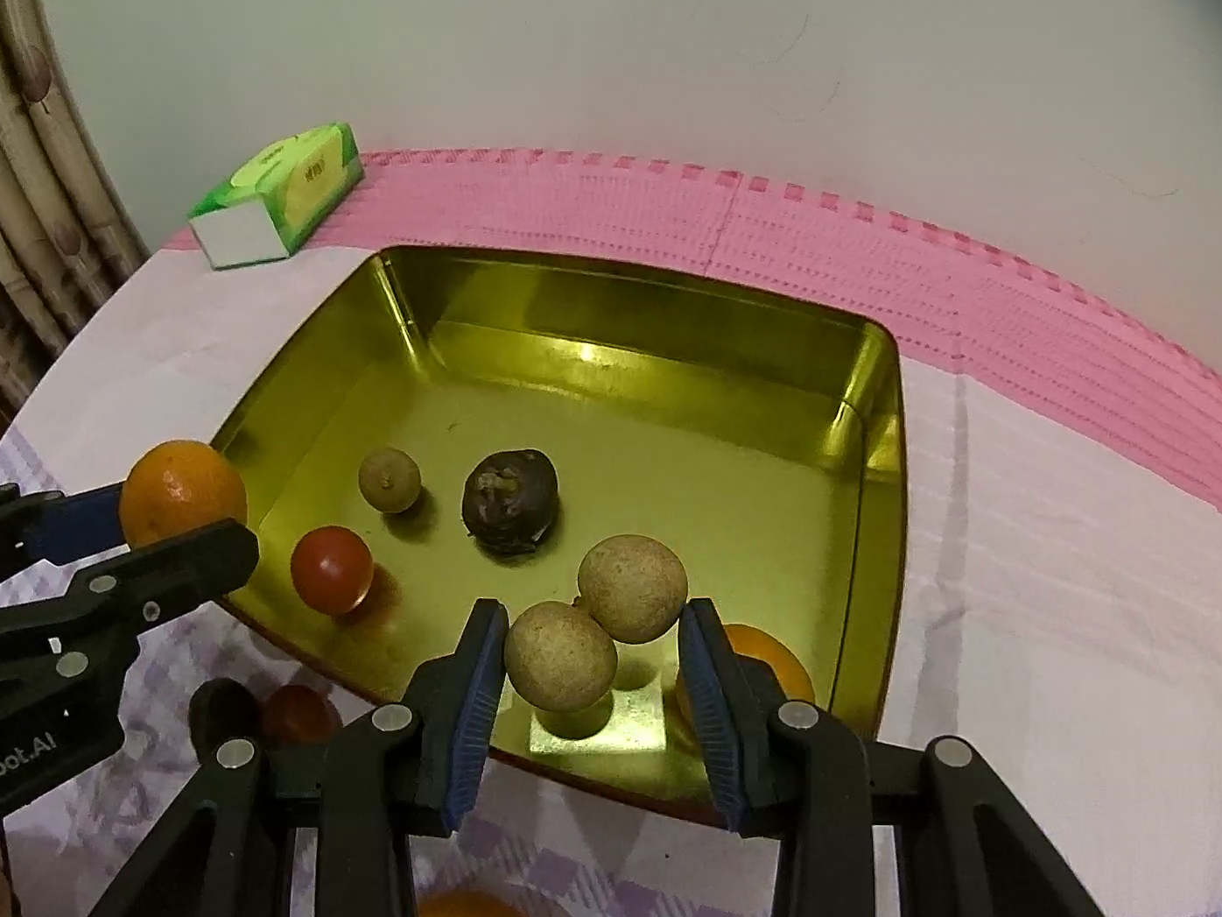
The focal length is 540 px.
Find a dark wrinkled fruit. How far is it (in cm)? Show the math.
Location: (509, 491)
Endpoints: (509, 451), (509, 553)
Size in the image = 553 − 451 = 102 px
Physical size ≈ 3.6 cm
Depth = focal length × physical size ÷ size in the image = 540 × 3.6 ÷ 102 = 19.1 cm
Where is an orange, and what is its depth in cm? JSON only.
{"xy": [179, 487], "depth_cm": 11.1}
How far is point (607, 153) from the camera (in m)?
0.367
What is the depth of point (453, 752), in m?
0.073
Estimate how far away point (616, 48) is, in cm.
29.4
